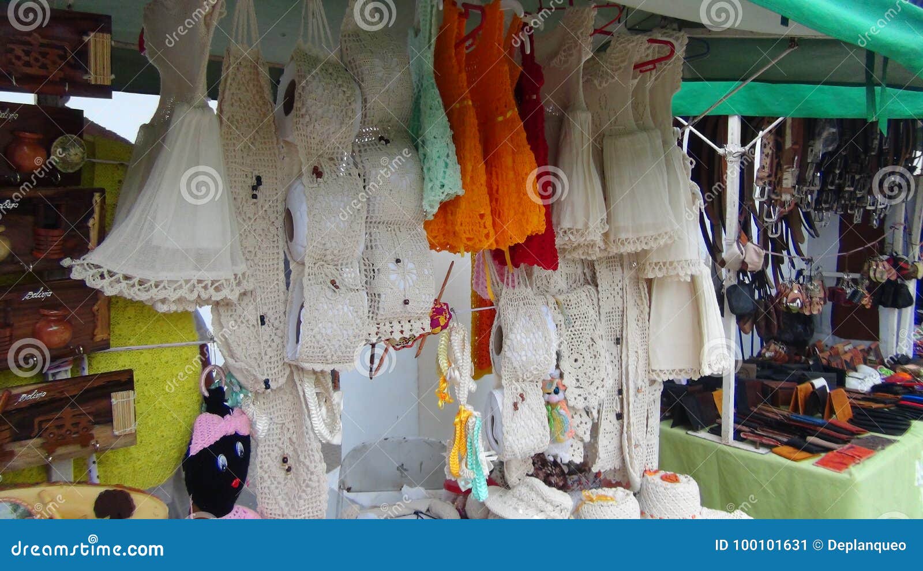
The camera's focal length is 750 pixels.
the black doll with pink bonnet at (218, 455) further than 0.95 meters from cam
(Y/N)

Y

From where the camera stands, is the white hanging garment at (572, 134) or the pink knitted hat at (217, 429) closer?

The closer one is the pink knitted hat.

Estimate depth: the turquoise braided cord at (476, 462). Use m. Round it.

It's roughly 1.5 meters from the lens.

If I drew a straight line from the point at (145, 266) to the black doll with pink bonnet at (218, 455), how long would it be? Use m. Round it.

It comes to 0.4 meters.

Which is more close to camera, the yellow braided cord at (459, 443) or the point at (145, 266)?

The point at (145, 266).

How far off is the point at (548, 48) from whoever took this picture? Use m. Round it.

That's 1.6 meters.

Give me the depth of the point at (346, 181). Use m. Round it.

Its depth is about 1.3 meters.

Are the camera and the point at (71, 37) separated by more than 2 meters? (Y/N)

N

